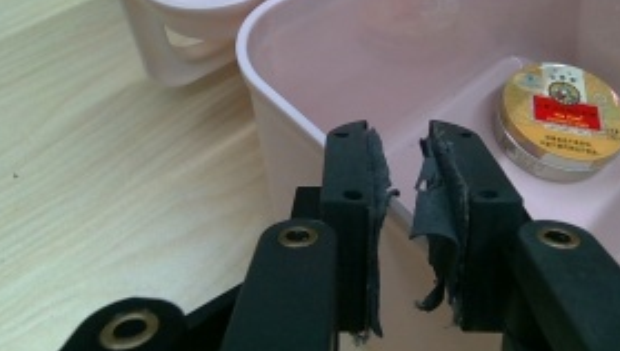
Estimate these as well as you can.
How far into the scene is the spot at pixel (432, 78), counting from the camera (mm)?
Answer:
I'd say 252 mm.
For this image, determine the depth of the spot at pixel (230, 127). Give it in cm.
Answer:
28.1 cm from the camera.
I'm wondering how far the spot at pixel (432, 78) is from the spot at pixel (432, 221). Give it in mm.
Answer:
Around 184 mm, point to point.
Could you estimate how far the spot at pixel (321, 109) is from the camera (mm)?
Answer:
That's 199 mm.
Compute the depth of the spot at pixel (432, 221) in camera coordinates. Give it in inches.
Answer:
The spot at pixel (432, 221) sits about 3.3 in away.
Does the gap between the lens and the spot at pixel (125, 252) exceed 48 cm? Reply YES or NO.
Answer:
NO
